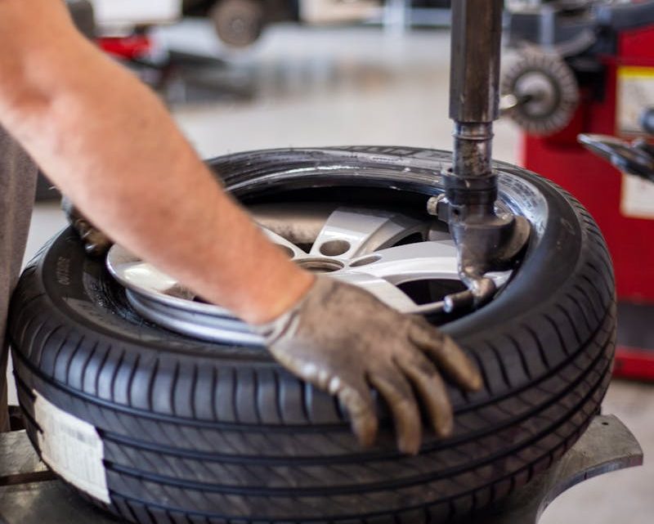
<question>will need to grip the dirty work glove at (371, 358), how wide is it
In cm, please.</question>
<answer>about 11.3cm</answer>
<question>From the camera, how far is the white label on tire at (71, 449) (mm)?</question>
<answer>about 1404mm</answer>
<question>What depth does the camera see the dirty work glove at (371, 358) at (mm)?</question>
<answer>about 1288mm</answer>
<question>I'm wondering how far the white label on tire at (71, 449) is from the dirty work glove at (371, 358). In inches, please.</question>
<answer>about 13.3in</answer>
